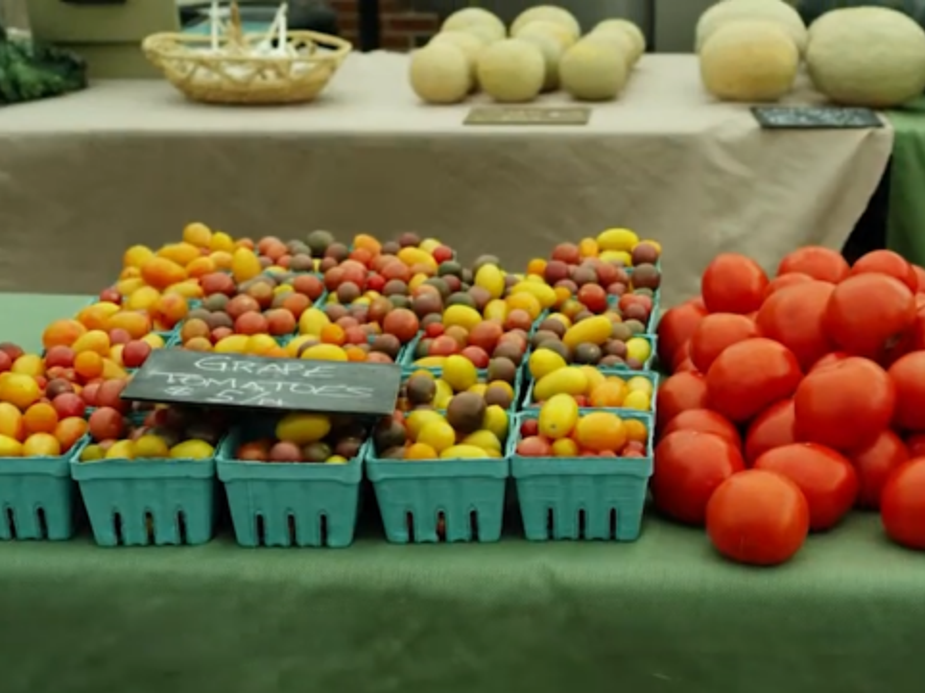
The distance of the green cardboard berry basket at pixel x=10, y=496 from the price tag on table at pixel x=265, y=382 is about 21 cm.
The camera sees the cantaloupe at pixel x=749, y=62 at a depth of 265 cm.
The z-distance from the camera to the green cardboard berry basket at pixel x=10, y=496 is 153 cm.
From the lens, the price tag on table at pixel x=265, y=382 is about 154 cm away.
